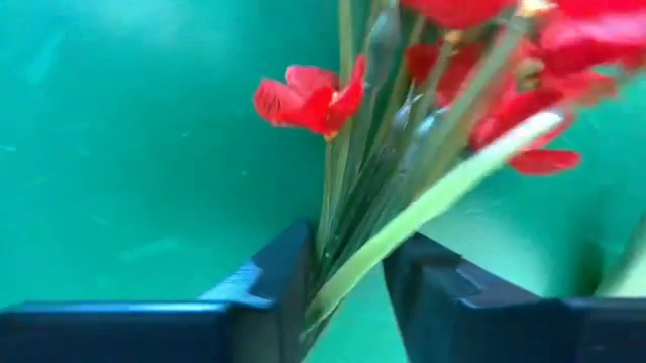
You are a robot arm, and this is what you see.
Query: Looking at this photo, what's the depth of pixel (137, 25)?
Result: It's about 8.6 cm away.
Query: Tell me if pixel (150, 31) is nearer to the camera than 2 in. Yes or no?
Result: no
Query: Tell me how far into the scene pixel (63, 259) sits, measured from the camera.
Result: 10.1 cm or so.
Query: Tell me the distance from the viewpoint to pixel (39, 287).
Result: Looks like 10.3 cm.
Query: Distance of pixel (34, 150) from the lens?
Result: Its depth is about 9.1 cm.
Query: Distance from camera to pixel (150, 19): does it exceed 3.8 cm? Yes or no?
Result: yes
